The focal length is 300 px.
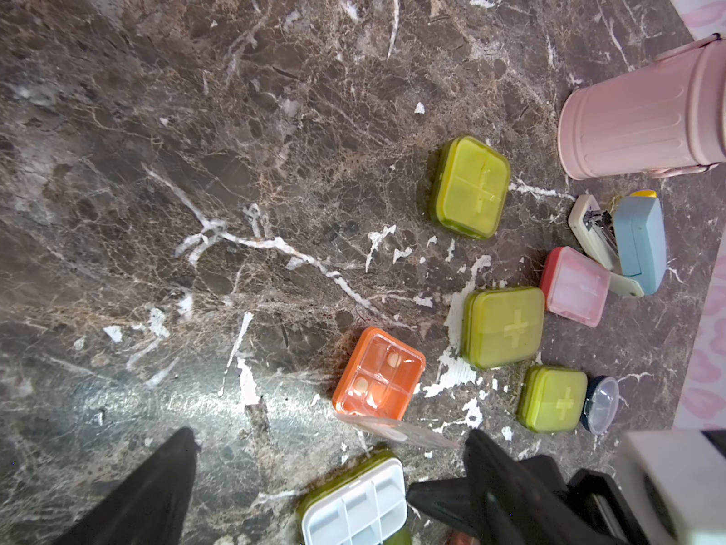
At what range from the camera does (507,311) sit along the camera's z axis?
30.5 centimetres

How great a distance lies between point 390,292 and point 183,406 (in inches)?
6.69

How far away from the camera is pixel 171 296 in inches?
6.79

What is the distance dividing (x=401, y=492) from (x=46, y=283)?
29.3 centimetres

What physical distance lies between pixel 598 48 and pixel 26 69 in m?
0.51

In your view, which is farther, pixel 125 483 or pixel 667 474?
pixel 667 474

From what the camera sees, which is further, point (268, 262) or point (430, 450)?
point (430, 450)

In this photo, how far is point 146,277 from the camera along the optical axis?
16.5 cm

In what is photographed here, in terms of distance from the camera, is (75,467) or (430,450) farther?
(430,450)

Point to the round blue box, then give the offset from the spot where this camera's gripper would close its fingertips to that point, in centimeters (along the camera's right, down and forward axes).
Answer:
(600,405), offset (31.7, 11.2, 34.1)

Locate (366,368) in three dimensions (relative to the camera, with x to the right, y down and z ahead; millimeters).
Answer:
(1, 70, 239)

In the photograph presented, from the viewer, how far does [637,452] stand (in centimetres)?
11.9

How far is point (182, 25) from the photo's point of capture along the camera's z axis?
16.0 cm

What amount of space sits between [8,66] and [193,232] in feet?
0.35

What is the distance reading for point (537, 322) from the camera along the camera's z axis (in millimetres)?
332

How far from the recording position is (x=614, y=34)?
38.6 centimetres

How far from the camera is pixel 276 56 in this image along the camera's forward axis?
7.47 inches

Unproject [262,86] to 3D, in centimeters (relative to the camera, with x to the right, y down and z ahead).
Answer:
(-6.4, -11.1, 18.7)
